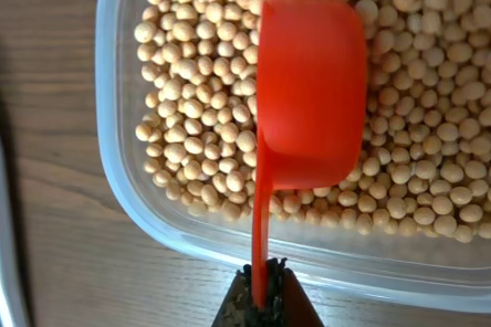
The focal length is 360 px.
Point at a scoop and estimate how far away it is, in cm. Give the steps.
Pixel: (313, 56)
Opposite edges: (258, 151), (357, 154)
Apparent span = √((357 - 258)² + (154 - 151)²) = 99 px
Physical span ≈ 2.9 cm
Depth = focal length × physical span / apparent span = 360 × 2.9 / 99 = 10.5 cm
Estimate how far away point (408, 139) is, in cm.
12.3
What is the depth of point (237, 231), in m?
0.130
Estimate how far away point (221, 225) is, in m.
0.131
